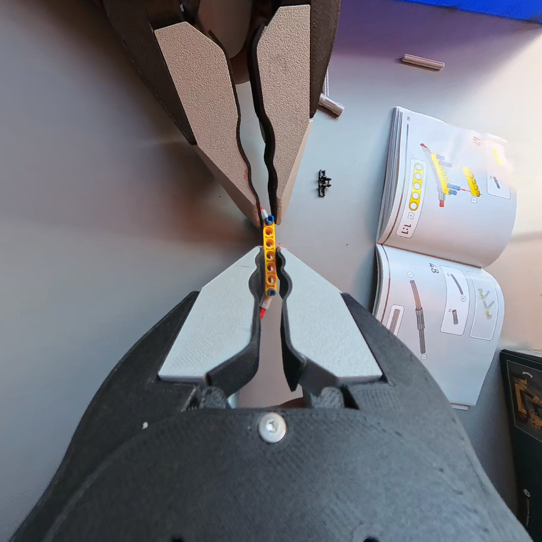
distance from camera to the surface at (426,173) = 7.0 in
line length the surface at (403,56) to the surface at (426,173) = 4.4 in
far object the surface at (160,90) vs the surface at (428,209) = The surface at (428,209)
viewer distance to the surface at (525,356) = 6.9 in
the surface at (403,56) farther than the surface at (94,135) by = 1.5 in
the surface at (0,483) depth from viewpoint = 5.4 in
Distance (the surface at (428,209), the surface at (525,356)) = 5.3 in
